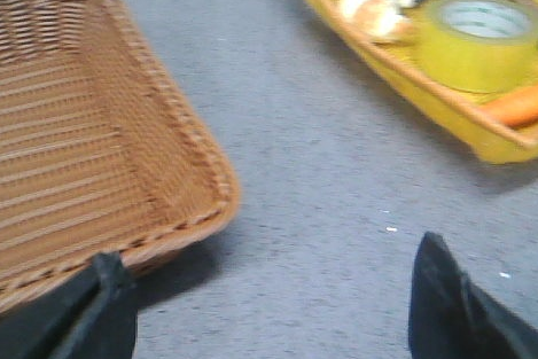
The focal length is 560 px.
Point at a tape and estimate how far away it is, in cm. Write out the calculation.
Pixel: (480, 41)
Endpoints: (420, 29), (532, 57)
Size in pixels = √((532 − 420)² + (57 − 29)²) = 115 px
Physical size ≈ 10.4 cm
Depth = focal length × physical size ÷ size in pixels = 560 × 10.4 ÷ 115 = 50.6 cm
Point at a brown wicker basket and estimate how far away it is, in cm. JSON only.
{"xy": [63, 150], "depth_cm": 42.8}
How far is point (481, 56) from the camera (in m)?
0.505
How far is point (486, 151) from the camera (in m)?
0.438
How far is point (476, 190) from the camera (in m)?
0.439
